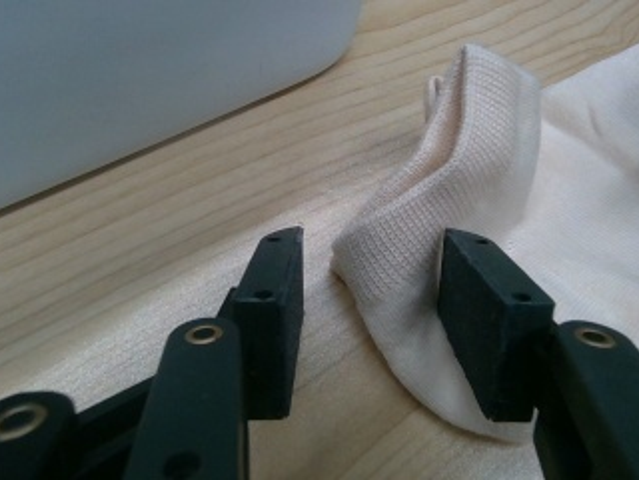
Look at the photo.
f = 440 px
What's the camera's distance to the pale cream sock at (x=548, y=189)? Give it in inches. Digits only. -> 5.0
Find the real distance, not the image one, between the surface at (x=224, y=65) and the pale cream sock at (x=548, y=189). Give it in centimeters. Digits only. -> 10.1
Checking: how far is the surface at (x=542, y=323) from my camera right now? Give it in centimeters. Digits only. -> 6.7
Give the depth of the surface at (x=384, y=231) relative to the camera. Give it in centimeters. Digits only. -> 9.0
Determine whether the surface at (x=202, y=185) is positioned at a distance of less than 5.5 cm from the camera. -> no
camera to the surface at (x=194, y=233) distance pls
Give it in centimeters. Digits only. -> 12.1
